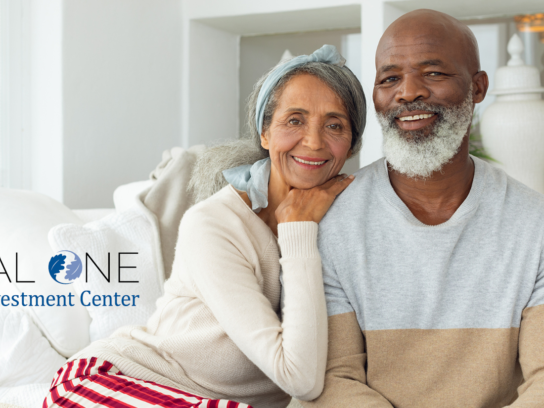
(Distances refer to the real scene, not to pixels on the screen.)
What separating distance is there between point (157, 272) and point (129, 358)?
54 cm

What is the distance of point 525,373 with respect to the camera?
1122mm

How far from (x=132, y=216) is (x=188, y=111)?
140cm

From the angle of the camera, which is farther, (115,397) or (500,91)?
(500,91)

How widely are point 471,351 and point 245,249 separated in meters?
0.45

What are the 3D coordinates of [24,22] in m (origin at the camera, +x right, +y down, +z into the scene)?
(-0.95, -0.70, 2.41)

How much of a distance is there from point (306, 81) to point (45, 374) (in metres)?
0.96

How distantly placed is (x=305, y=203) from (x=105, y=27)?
169cm

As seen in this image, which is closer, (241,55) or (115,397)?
(115,397)

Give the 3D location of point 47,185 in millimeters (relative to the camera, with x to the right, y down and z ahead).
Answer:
(-872, -73, 2427)

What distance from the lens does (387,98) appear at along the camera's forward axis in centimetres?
122

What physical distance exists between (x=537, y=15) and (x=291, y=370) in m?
2.36

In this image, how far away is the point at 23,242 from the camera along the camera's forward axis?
5.47ft

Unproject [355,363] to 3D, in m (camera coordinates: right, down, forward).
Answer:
(0.15, 0.29, 1.19)

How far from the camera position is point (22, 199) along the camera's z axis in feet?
5.91

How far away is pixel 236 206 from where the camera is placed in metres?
1.27

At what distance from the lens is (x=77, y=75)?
2.43 metres

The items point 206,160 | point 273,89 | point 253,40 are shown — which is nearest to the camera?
point 273,89

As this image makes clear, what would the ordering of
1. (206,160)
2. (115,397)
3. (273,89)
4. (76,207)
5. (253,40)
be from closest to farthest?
(115,397), (273,89), (206,160), (76,207), (253,40)

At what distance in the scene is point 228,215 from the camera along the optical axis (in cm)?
124

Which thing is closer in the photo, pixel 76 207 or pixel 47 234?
pixel 47 234

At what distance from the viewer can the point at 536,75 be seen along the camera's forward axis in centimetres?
260

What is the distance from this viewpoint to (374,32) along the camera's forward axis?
2706mm
